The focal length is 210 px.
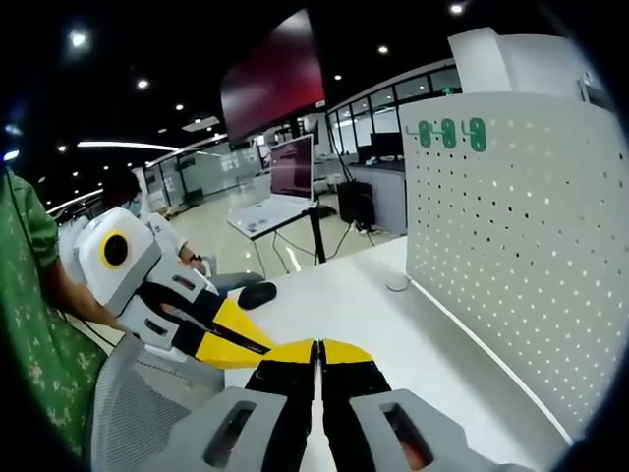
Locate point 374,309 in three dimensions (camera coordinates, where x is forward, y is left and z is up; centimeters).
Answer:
(38.9, -11.4, -13.1)

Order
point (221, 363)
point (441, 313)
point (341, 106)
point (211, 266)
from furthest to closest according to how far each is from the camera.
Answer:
point (341, 106) → point (211, 266) → point (441, 313) → point (221, 363)

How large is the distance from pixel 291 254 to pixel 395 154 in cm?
193.7

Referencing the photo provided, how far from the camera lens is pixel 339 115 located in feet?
16.599

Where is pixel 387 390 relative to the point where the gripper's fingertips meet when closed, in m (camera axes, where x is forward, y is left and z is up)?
(-0.071, -0.013, 0.004)

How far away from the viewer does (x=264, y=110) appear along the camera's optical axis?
0.578 m

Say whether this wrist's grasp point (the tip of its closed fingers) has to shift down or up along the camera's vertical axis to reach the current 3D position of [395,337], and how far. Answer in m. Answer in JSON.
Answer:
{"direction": "down", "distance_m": 0.108}

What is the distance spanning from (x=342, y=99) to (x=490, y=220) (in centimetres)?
584.4

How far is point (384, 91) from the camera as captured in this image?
11.404 ft

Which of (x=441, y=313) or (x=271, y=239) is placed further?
(x=271, y=239)

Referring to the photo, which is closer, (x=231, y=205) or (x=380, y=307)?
(x=380, y=307)

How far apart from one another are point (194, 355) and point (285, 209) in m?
0.656

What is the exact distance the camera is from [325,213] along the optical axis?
3372 millimetres

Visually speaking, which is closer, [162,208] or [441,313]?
[441,313]

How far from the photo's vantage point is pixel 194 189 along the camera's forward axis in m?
5.093

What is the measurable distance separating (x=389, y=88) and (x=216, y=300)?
16.042ft

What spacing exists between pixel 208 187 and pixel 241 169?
1.081 metres

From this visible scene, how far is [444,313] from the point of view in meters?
0.331

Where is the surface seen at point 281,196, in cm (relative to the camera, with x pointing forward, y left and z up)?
(85.4, 15.3, 20.0)

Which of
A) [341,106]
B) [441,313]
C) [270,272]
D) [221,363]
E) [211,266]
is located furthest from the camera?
[341,106]

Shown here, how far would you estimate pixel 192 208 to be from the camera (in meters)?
5.536

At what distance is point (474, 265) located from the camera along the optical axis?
24.6 cm

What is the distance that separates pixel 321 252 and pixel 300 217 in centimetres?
29.9

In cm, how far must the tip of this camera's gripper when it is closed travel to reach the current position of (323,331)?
25.8

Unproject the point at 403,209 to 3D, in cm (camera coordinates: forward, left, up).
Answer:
(206.4, -91.3, 35.7)

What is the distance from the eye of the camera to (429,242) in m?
0.343

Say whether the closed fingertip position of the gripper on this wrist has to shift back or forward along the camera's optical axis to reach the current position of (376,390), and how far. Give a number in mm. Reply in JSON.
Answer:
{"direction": "back", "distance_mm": 70}
